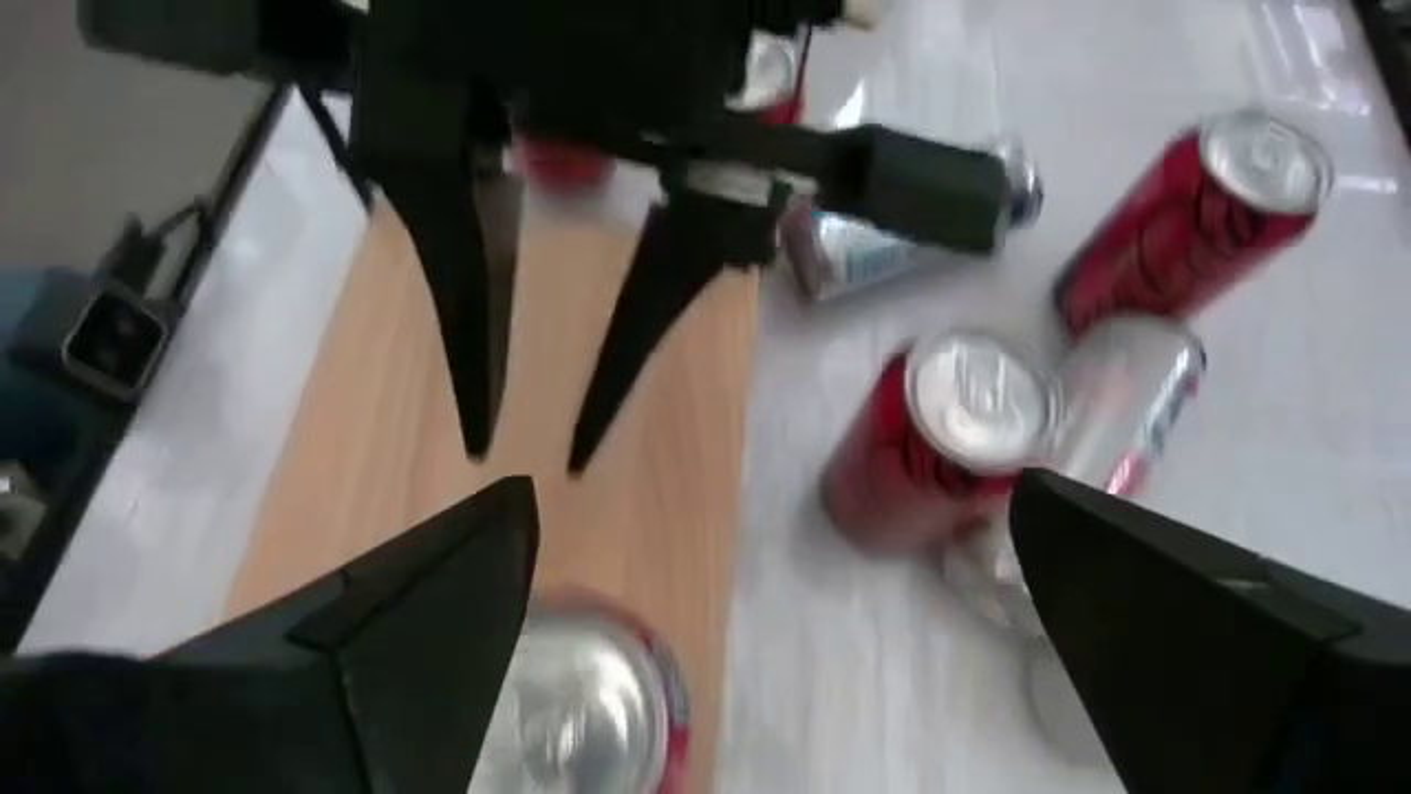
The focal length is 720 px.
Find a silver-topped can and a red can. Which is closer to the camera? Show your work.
Silver-topped can: at (845, 256), depth ≈ 36.0 cm
Red can: at (1222, 201), depth ≈ 28.9 cm
Comparison: 28.9 < 36.0
Answer: red can
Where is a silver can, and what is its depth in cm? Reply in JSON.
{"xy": [1134, 371], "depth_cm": 32.6}
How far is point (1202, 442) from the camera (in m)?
0.373
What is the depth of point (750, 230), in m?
0.154
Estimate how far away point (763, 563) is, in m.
0.336
